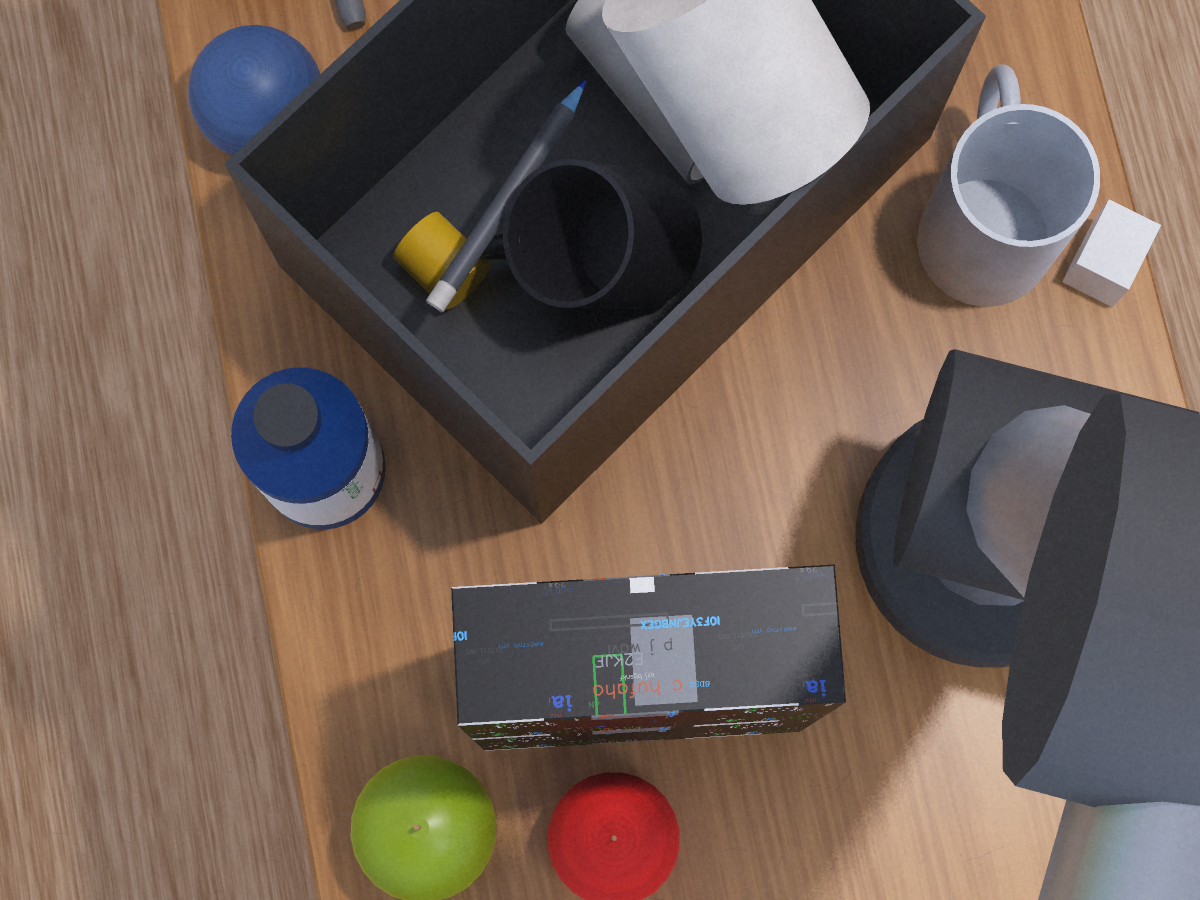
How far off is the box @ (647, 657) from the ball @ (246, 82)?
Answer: 0.394 meters.
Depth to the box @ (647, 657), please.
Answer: 0.887 meters.
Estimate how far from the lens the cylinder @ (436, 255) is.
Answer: 1.100 meters.
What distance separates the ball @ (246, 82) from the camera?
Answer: 1.083 meters.
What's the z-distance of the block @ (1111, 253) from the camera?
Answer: 1.101 meters.
